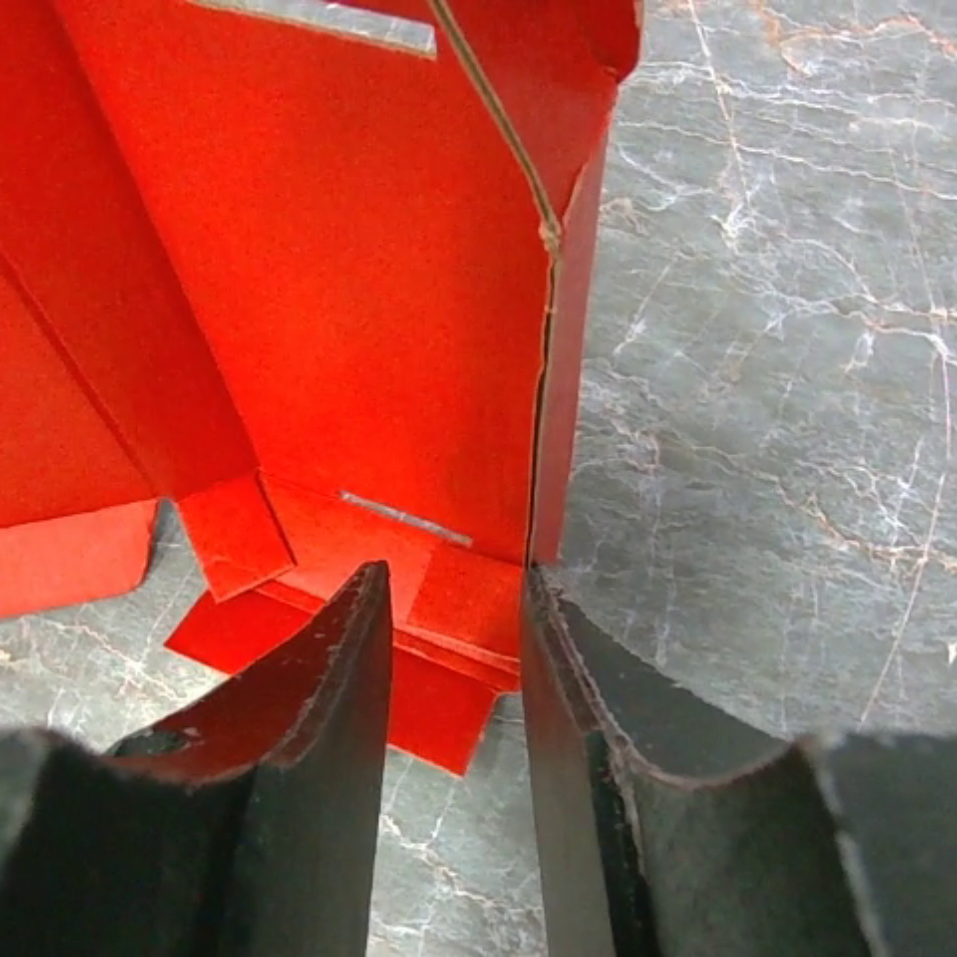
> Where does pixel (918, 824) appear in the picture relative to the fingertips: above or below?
below
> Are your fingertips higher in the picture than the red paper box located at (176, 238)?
nope
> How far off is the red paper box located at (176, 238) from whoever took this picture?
about 14.3 cm
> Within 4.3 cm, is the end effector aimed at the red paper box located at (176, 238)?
nope
